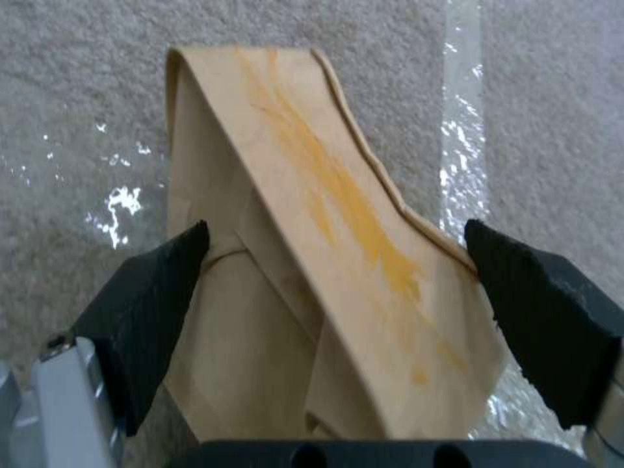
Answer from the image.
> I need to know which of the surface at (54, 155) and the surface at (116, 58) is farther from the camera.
surface at (116, 58)
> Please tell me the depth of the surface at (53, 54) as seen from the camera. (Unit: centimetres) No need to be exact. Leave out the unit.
16
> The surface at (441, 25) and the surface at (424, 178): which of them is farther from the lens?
surface at (441, 25)
